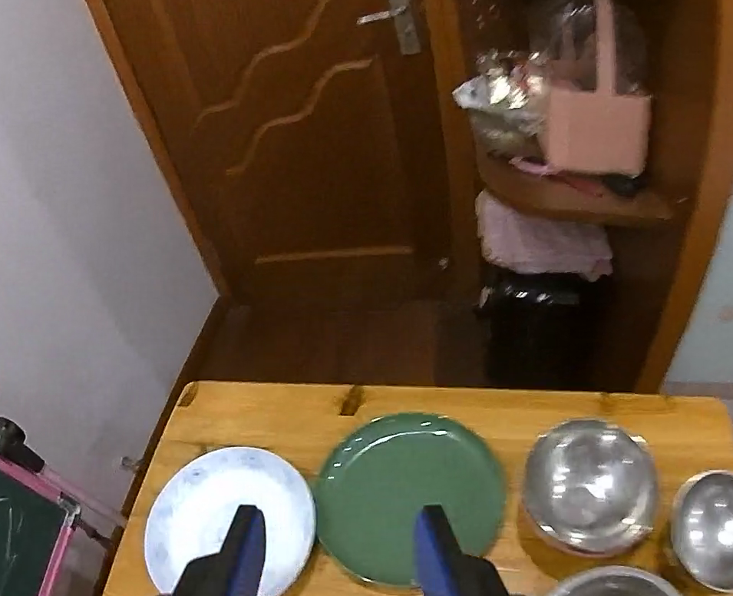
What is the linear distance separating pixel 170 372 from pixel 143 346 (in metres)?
0.16

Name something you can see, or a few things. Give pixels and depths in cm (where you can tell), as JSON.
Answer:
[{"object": "green plate", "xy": [409, 496], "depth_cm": 40.4}, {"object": "pale blue-white plate", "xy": [226, 519]}]

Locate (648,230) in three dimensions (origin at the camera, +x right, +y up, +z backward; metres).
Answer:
(0.488, 0.141, -0.710)

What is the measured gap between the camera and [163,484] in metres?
0.46

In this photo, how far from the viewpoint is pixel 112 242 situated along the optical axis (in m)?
1.15

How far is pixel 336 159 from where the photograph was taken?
51.56 inches

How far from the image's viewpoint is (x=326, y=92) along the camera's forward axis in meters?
1.17

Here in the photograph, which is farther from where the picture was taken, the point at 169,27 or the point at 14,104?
the point at 169,27

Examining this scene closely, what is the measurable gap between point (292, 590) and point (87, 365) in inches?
37.06

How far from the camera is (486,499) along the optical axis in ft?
1.25

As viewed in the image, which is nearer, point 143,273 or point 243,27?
point 243,27

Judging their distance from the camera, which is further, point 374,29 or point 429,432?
point 374,29

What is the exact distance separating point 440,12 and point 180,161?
0.88 metres

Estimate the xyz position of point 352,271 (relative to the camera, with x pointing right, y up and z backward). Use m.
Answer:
(-0.045, 0.089, -1.571)

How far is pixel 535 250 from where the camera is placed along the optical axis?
0.95 m

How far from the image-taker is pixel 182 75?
1.16 meters

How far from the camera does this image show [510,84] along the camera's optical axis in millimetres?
908

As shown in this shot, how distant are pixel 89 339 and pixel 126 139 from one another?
23.43 inches
